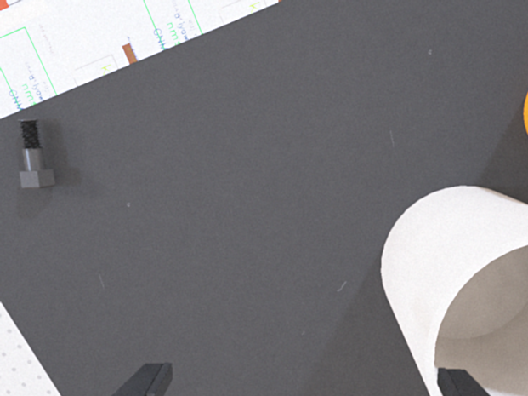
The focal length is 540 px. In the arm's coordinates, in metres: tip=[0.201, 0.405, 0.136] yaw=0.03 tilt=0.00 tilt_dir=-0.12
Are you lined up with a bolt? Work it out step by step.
Bolt: pixel (34, 158)
Where the gripper would land: (305, 243)
Error right in the image ≈ -0.140 m
Error up in the image ≈ 0.044 m
Image right, in the arm's axes = (cos(yaw), sin(yaw)) = (cos(0.03), sin(0.03)) = (1.000, 0.030)
Image up, in the arm's axes = (-sin(yaw), cos(yaw)) = (-0.030, 1.000)
Move = error right * image right + error up * image up = -0.140 * (1.000, 0.030) + 0.044 * (-0.030, 1.000) = (-0.141, 0.040) m
New position = tip + move = (0.201, 0.405) + (-0.141, 0.040) = (0.060, 0.445) m
Length of the move = sqrt((-0.141)^2 + 0.040^2) = 0.147 m
Lined up (within 0.02 m)? 0.147 >= 0.02, so no
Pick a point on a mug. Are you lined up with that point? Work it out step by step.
Mug: pixel (509, 312)
Where the gripper would land: (305, 243)
Error right in the image ≈ 0.114 m
Error up in the image ≈ -0.036 m
Image right, in the arm's axes = (cos(yaw), sin(yaw)) = (cos(0.03), sin(0.03)) = (1.000, 0.030)
Image up, in the arm's axes = (-sin(yaw), cos(yaw)) = (-0.030, 1.000)
Move = error right * image right + error up * image up = 0.114 * (1.000, 0.030) + (-0.036) * (-0.030, 1.000) = (0.115, -0.033) m
New position = tip + move = (0.201, 0.405) + (0.115, -0.033) = (0.316, 0.372) m
Length of the move = sqrt(0.115^2 + (-0.033)^2) = 0.120 m
Lined up (within 0.02 m)? 0.120 >= 0.02, so no
